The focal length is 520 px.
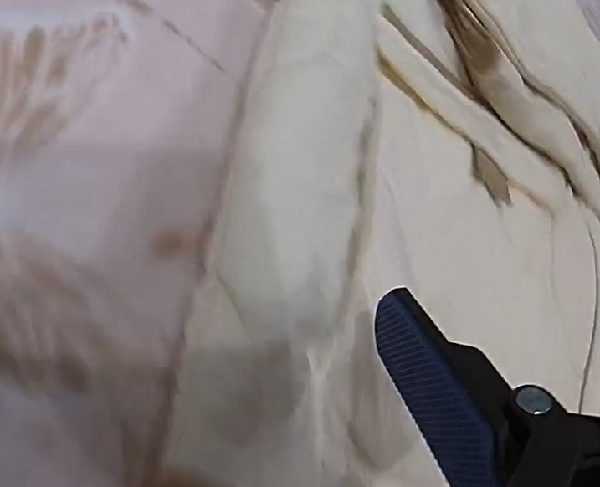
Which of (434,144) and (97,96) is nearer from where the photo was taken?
(97,96)

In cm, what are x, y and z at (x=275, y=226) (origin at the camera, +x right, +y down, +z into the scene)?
(-0.6, -0.4, 13.2)

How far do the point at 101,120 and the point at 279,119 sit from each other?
0.165ft

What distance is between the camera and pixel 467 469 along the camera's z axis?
81mm

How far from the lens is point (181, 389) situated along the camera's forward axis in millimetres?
119

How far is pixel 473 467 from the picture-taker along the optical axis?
7.9cm

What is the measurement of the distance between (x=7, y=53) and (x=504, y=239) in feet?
0.708

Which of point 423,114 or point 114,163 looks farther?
point 423,114

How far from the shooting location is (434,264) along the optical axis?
0.192 meters

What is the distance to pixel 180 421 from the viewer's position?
0.375ft

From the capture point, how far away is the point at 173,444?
112 millimetres

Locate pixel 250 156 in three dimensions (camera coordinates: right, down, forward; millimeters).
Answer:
(-13, -23, 135)

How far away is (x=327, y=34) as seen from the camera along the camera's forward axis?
0.168 m

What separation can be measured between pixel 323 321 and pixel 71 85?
0.307 ft

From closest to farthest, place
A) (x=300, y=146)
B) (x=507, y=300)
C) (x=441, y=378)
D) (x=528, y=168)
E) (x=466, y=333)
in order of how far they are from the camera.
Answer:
1. (x=441, y=378)
2. (x=300, y=146)
3. (x=466, y=333)
4. (x=507, y=300)
5. (x=528, y=168)

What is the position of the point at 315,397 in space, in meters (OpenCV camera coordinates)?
(0.005, 0.039, 0.129)

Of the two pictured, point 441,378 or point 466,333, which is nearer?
point 441,378

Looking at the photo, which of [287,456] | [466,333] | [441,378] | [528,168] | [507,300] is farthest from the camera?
[528,168]

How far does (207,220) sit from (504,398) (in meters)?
0.096

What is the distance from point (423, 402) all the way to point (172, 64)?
0.399ft

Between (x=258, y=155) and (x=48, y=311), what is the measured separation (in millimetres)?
67

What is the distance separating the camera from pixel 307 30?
0.163m

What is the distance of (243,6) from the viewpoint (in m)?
0.181
